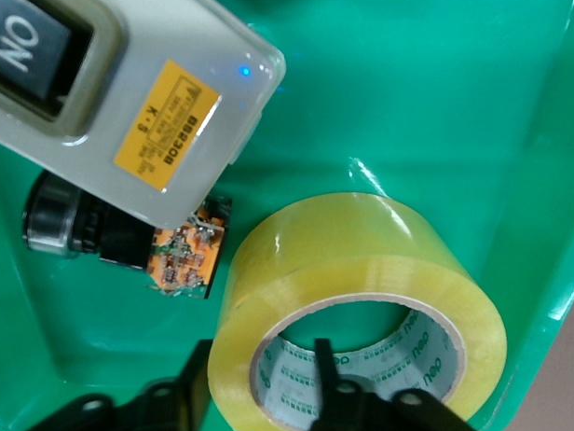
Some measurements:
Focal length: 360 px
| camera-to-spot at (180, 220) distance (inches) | 3.9 |
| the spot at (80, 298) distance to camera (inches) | 6.6 |
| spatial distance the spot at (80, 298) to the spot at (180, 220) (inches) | 4.1 |
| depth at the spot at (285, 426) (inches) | 5.7 |
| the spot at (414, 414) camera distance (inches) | 3.9 |
